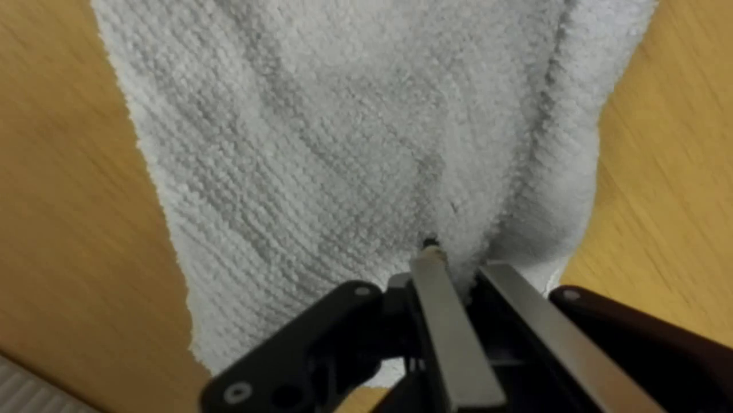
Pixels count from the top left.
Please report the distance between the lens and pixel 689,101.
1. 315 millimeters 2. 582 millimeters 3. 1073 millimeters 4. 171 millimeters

4. 171 millimeters

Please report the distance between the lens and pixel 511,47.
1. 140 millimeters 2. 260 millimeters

1. 140 millimeters

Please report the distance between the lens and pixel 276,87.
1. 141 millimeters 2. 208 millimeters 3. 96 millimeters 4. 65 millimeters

1. 141 millimeters

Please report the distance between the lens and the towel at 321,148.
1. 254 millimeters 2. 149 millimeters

2. 149 millimeters

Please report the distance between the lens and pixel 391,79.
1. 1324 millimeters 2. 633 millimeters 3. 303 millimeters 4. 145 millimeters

4. 145 millimeters

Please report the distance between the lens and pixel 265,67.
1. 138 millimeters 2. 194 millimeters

1. 138 millimeters

